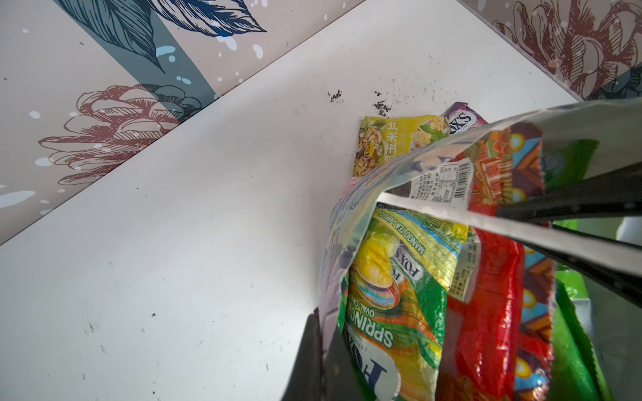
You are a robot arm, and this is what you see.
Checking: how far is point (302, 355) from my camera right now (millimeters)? Approx. 70 mm
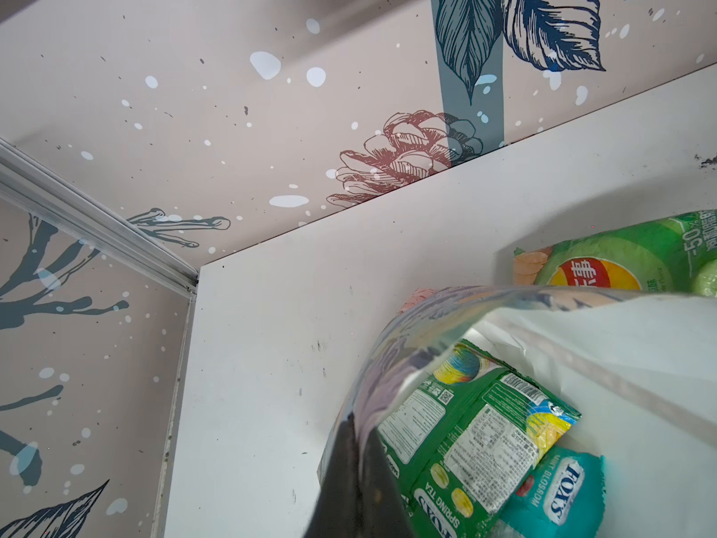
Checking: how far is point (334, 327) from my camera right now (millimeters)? Approx. 440 mm
